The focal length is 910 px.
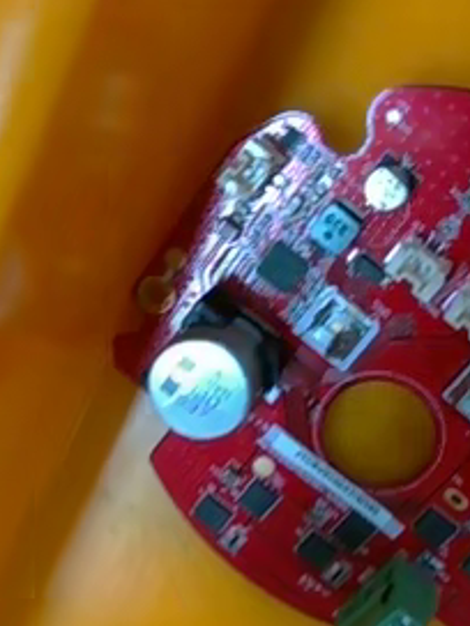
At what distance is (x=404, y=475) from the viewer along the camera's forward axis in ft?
0.486

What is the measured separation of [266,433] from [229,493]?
1.4 cm

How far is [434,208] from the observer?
0.134 m

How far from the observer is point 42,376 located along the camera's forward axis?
0.127m

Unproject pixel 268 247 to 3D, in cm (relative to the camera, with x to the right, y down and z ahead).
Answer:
(0.5, -1.0, 14.1)

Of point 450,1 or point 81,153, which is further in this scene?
point 450,1

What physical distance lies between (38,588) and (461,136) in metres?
0.109

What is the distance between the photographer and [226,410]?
0.132 m

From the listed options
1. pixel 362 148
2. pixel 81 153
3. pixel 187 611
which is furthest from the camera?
pixel 187 611

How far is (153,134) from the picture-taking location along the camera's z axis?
0.400 feet

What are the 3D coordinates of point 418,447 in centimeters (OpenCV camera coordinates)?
(3.0, 2.2, 14.7)

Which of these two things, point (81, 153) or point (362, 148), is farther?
point (362, 148)

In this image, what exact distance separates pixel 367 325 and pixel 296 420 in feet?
0.067

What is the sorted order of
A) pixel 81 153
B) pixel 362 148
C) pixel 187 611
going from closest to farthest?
pixel 81 153 < pixel 362 148 < pixel 187 611

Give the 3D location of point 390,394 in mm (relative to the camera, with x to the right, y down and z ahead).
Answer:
(25, 13, 146)

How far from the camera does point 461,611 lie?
0.491 ft

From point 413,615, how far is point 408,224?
61 millimetres

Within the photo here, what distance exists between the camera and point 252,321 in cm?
14.4

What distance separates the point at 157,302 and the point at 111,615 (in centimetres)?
6.1

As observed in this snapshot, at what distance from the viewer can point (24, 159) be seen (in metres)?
0.090

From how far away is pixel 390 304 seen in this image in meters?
0.138
